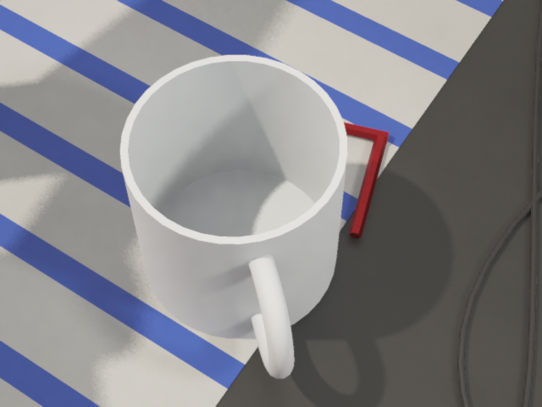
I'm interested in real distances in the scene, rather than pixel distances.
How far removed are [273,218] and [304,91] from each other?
0.080m

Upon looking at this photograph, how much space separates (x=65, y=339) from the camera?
46.3cm

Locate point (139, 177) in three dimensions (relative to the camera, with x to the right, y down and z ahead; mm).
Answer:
(-55, -11, 442)

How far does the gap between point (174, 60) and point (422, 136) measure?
13.3 centimetres

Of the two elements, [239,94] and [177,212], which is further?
[177,212]

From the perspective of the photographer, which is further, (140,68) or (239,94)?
(140,68)

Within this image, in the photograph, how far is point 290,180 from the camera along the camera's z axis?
498mm

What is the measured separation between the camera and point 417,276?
47.9cm

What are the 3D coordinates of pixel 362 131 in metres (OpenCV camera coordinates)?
(0.045, -0.035, 0.513)

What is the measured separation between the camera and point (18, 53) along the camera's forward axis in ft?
1.789

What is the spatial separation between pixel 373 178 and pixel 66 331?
0.158 metres

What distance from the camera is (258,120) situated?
46.7cm

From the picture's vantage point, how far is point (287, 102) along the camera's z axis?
0.447 m

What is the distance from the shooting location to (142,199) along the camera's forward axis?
399 millimetres

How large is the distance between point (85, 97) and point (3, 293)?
0.112m

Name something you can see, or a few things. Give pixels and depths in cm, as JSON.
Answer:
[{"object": "hex key", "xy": [368, 175], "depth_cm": 50.0}]

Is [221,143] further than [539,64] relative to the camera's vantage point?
No

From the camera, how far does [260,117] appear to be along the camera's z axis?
1.524ft
